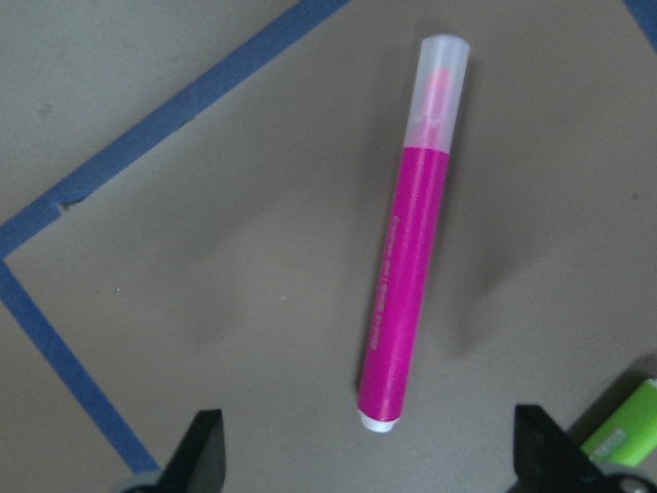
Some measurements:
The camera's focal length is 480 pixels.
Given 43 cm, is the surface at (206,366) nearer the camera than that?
yes

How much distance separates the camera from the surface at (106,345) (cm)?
It's 18.0 cm away.

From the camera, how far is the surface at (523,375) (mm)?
The camera is 173 mm from the surface at (523,375).

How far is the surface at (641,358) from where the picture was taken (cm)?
Roughly 17.0 cm from the viewpoint.

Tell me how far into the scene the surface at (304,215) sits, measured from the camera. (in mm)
Approximately 172 mm.

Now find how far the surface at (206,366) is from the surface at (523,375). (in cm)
About 11.6 cm apart.

